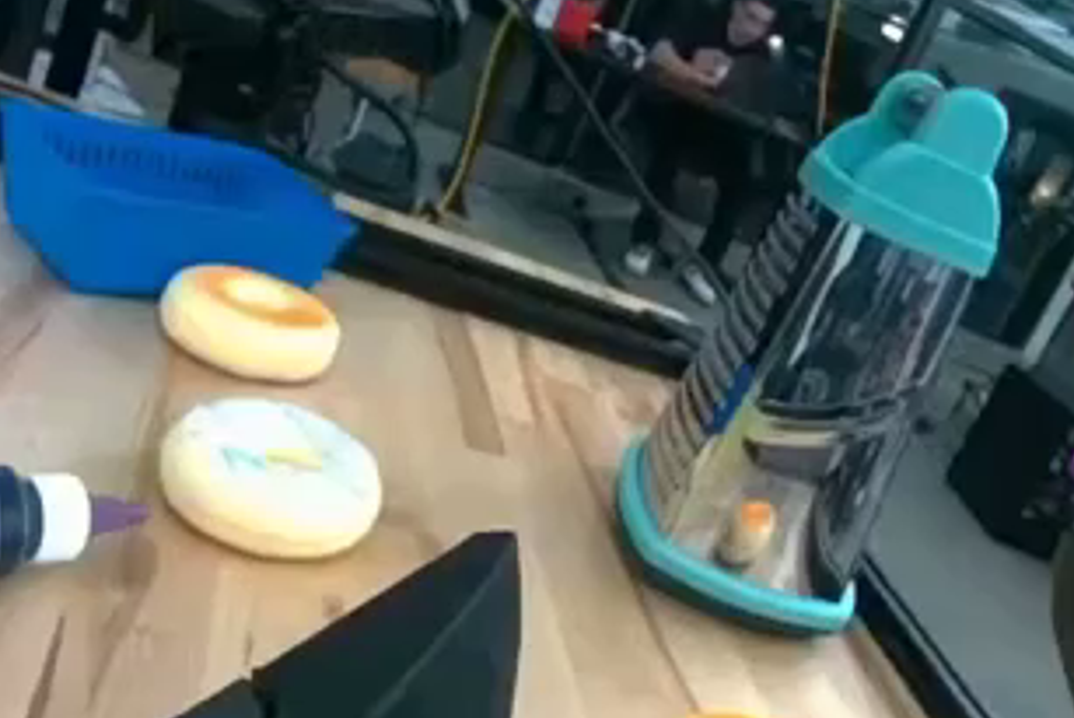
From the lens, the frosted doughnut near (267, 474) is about 41.0 cm away.
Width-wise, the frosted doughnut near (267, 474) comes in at 7.7 cm.
